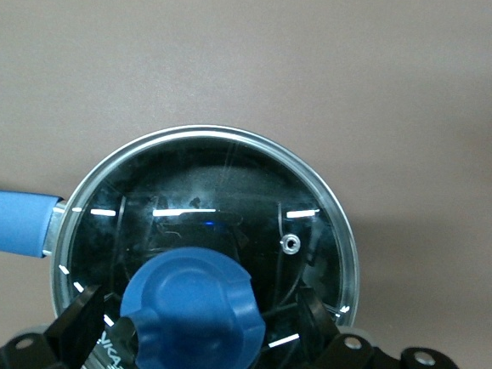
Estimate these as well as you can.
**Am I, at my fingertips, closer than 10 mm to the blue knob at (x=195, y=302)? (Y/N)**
N.

